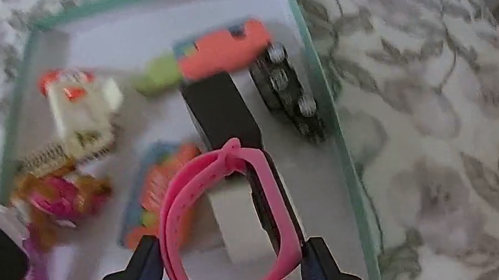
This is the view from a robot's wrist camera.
Reading the photo as a north-up map, which of the pink watch near 211,166 or the black toy car near 272,74 would you reach first when walking in from its northern edge?
The black toy car
Cutting a taut straight cable from the camera to each object, which object, the black toy car near 272,74 or the pink watch near 211,166, gets the longer cable?
The black toy car
